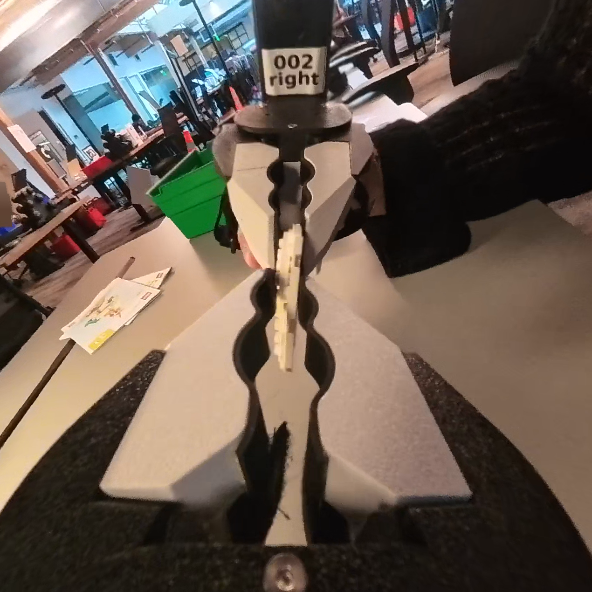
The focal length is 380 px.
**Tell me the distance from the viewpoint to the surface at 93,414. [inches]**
2.9 in.

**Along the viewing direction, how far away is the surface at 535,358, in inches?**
8.3 in.

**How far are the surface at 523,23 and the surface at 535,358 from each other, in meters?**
0.992 m.

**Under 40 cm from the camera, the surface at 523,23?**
Nope.

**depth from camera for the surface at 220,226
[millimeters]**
536 mm.

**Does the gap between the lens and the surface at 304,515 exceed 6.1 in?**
Yep.

